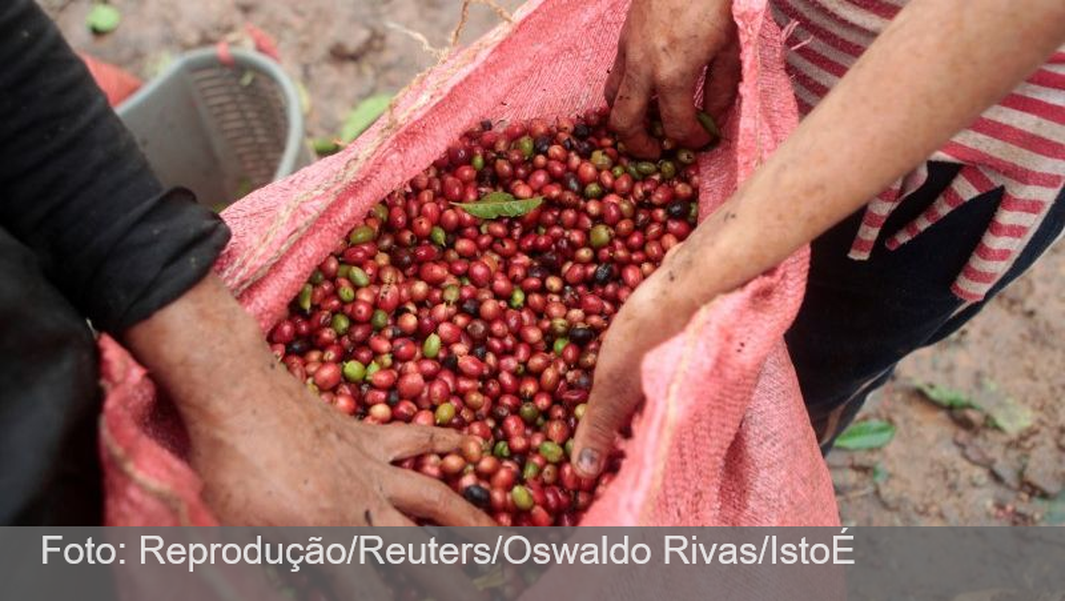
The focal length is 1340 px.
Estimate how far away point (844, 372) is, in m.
0.96
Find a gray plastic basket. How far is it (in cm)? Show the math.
Position in the image: (218, 124)
Edge pixels: (119, 115), (302, 132)
Span in the image = sqrt((302 - 119)**2 + (132 - 115)**2) = 184 px
Physical span ~ 18.0 cm
Depth = focal length * physical span / span in the image = 1340 * 18.0 / 184 = 131.1 cm
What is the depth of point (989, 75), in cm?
59.7
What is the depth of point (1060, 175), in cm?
74.4
